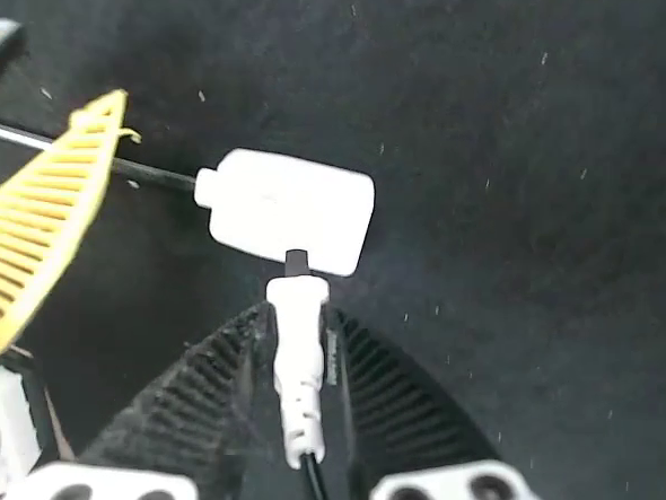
### Distance of point (234, 78) from the lens?
In this image, the depth of point (234, 78) is roughly 6.3 inches.

### Distance from camera to point (638, 154): does it exceed 10 inches?
no

### does point (587, 157) exceed 15 inches in distance from the camera
no

